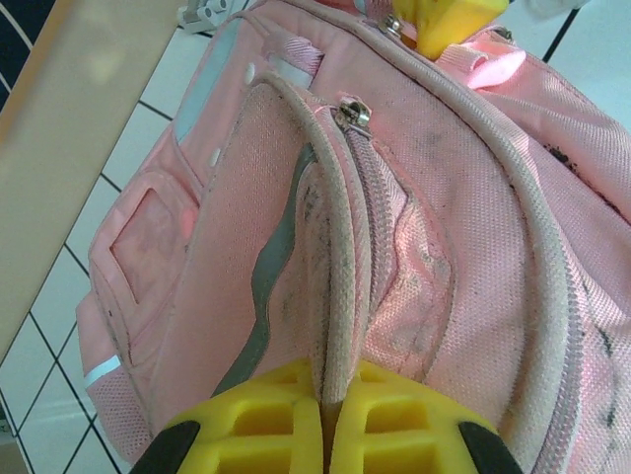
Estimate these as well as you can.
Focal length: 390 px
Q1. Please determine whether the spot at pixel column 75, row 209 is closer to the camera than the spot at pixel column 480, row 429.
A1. Nope

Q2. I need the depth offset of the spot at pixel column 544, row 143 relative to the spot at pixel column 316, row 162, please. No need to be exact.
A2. 5 centimeters

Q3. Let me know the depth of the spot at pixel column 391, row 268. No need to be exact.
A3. 10 centimeters

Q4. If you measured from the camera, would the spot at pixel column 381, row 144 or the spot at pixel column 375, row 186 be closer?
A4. The spot at pixel column 375, row 186

